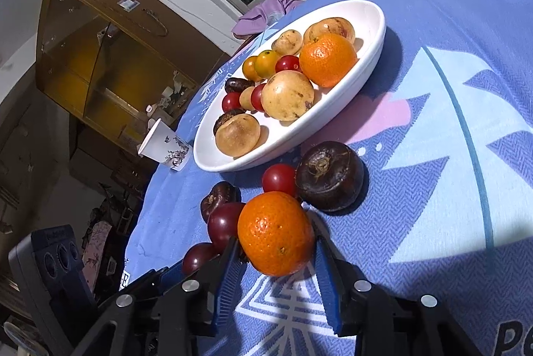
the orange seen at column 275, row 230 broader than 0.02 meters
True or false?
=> true
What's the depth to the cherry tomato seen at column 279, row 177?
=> It's about 14.6 centimeters away.
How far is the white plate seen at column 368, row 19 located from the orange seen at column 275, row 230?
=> Straight line: 21.3 centimeters.
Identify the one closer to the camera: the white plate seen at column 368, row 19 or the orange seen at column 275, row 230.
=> The orange is nearer the lens.
